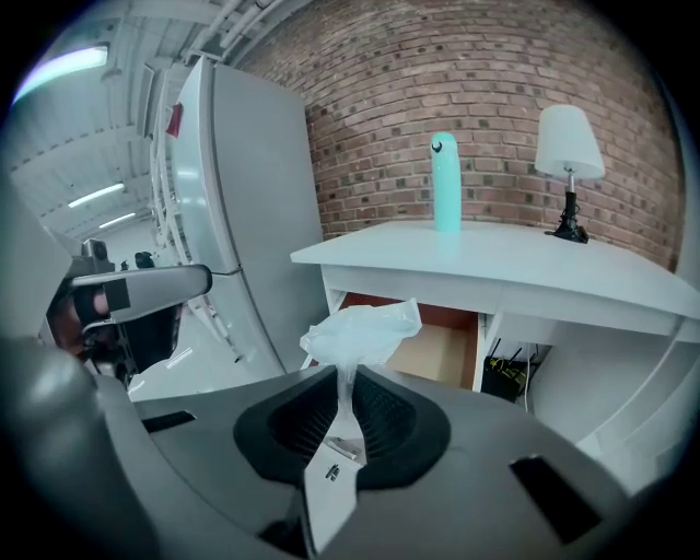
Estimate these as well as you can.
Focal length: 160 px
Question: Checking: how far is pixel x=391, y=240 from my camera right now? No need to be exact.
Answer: 32 centimeters

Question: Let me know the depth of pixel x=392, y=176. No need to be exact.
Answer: 63 centimeters

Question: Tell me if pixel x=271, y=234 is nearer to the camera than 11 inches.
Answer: no

